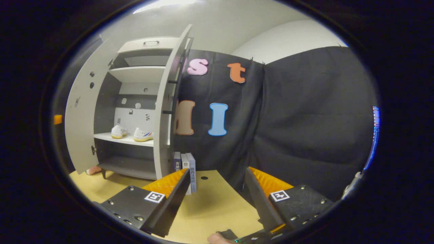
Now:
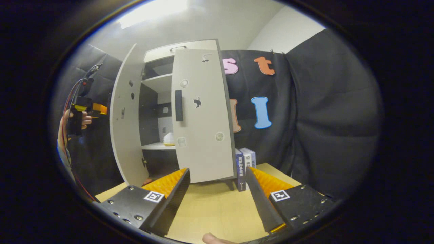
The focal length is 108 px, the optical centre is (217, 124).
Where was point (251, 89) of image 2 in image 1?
[213, 95]
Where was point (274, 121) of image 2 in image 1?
[229, 130]
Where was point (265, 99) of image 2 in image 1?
[225, 106]
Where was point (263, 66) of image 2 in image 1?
[234, 73]
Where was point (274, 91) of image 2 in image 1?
[238, 100]
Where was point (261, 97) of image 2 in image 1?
[222, 104]
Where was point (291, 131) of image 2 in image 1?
[247, 143]
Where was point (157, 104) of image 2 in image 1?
[118, 94]
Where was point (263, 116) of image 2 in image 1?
[219, 123]
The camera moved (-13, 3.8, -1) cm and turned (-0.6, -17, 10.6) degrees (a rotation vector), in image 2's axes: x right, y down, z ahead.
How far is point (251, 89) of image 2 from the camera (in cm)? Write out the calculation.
Same point in image 1: (213, 95)
Lens distortion: too large to triangulate
Estimated depth: about 90.3 cm
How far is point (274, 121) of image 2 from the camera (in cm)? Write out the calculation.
Same point in image 1: (229, 130)
Lens distortion: too large to triangulate
Estimated depth: about 90.1 cm
